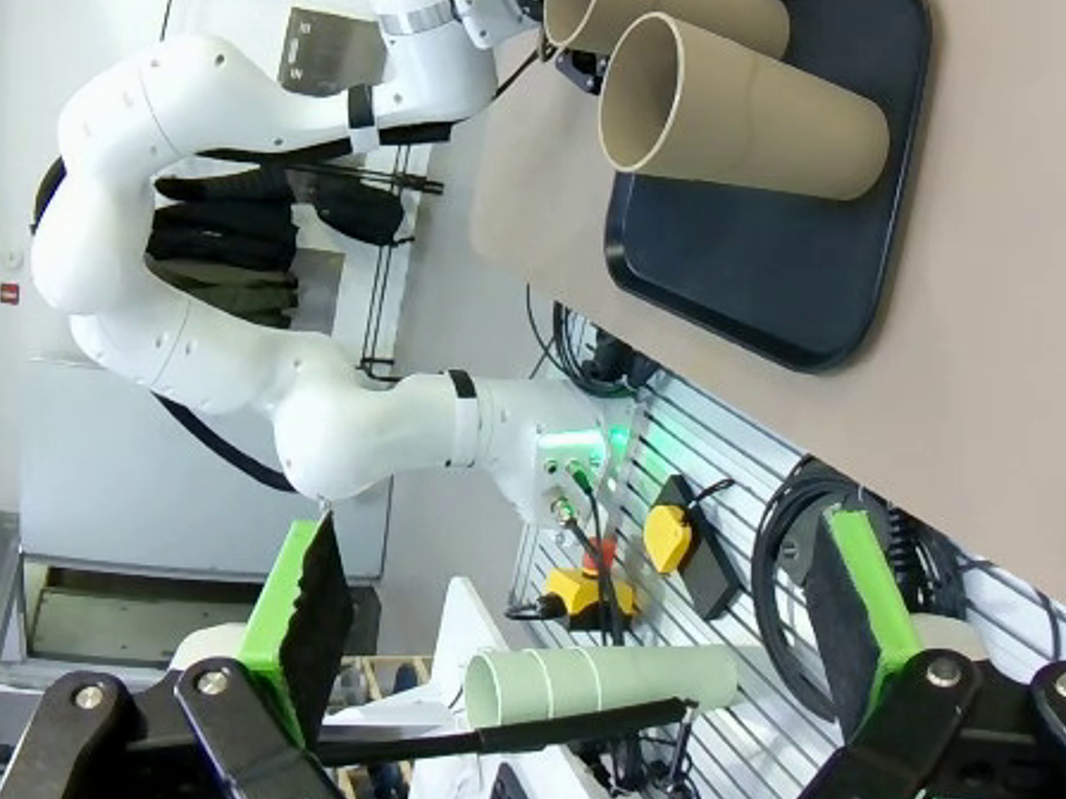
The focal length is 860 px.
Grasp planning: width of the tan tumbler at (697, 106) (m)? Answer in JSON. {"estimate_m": 0.072}
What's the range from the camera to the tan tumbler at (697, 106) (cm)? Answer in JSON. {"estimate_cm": 41.4}
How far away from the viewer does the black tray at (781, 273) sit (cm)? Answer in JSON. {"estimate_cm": 57.0}
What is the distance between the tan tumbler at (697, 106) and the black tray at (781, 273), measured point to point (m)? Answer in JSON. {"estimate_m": 0.194}
